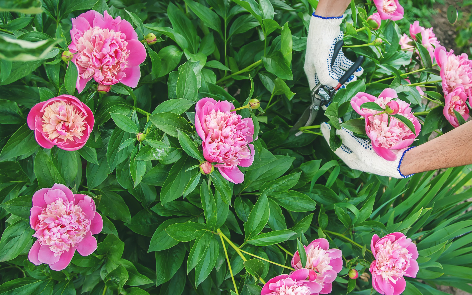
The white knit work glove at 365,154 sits 27.5 inches from the camera.
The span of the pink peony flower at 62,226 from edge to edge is 4.8 inches.
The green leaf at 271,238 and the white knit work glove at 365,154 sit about 11.4 inches from each other.
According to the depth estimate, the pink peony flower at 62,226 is 18.9 inches from the camera.
